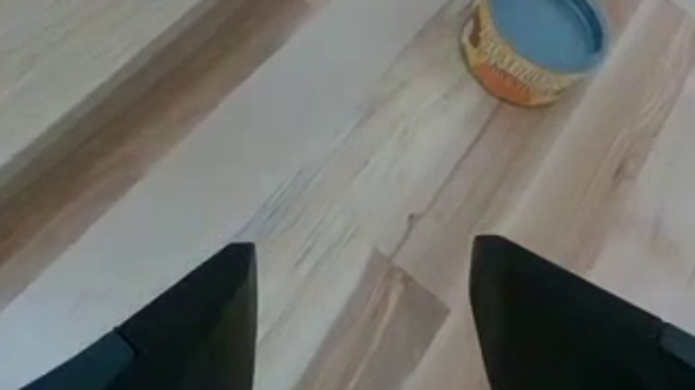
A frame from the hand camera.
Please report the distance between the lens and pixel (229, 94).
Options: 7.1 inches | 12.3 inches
12.3 inches
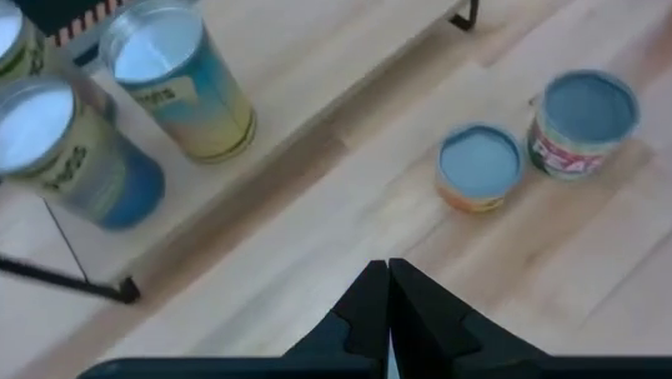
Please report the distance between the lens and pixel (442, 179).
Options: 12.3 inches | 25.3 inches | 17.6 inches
12.3 inches
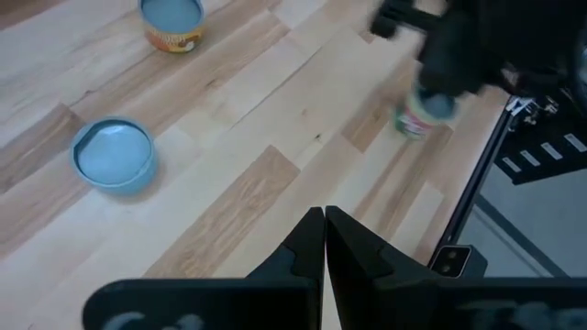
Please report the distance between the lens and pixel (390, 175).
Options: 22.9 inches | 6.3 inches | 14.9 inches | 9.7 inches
14.9 inches
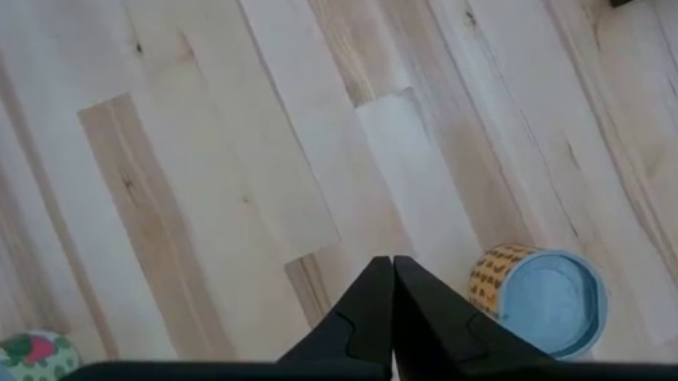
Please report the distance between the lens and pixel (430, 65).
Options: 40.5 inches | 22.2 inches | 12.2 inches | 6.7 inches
12.2 inches
